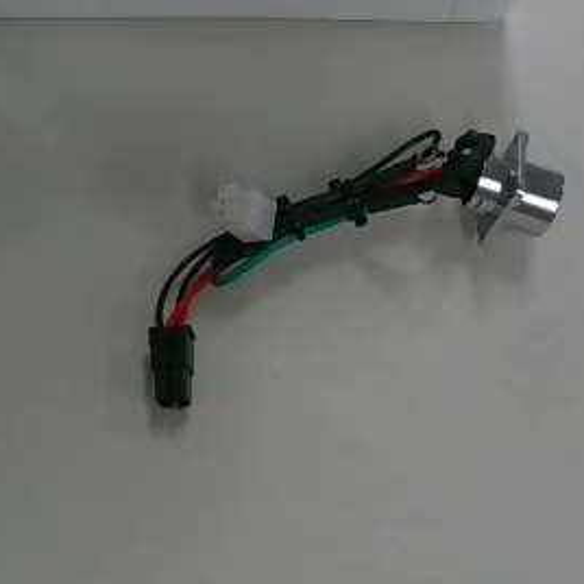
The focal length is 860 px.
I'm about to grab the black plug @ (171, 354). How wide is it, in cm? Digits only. 1.4
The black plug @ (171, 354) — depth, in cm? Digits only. 28.5
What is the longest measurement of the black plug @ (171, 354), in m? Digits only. 0.026
